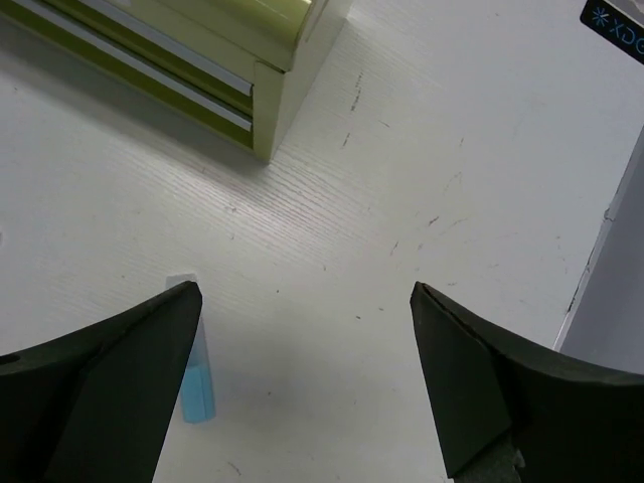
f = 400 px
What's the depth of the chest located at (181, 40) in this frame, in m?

Roughly 0.180 m from the viewpoint.

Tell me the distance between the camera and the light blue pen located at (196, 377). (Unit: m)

Maybe 0.306 m.

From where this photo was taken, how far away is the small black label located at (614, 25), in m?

It's 0.399 m away.

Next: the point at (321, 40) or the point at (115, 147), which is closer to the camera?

Closer: the point at (321, 40)

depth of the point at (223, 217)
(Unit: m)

The camera is 0.327 m from the point at (223, 217).

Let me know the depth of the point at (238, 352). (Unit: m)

That's 0.327 m.

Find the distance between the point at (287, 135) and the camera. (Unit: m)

It's about 0.337 m away.

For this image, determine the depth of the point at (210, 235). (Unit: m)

0.324 m.

